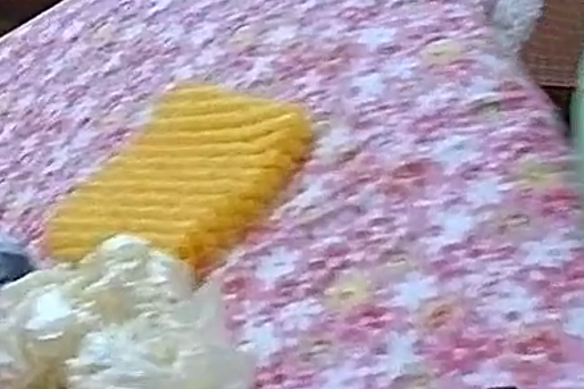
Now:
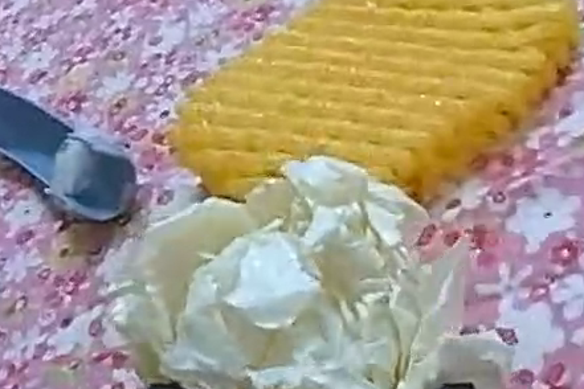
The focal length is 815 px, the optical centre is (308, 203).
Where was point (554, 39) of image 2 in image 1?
[286, 140]
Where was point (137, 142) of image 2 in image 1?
[35, 240]
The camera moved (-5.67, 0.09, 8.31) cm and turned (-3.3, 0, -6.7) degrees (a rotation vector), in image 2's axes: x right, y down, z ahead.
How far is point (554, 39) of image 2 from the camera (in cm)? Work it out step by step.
Same point in image 1: (286, 140)
Lens distortion: too large to triangulate
Depth ≈ 17.0 cm
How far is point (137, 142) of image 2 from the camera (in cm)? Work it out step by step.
Same point in image 1: (35, 240)
Lens distortion: too large to triangulate
Depth ≈ 21.3 cm
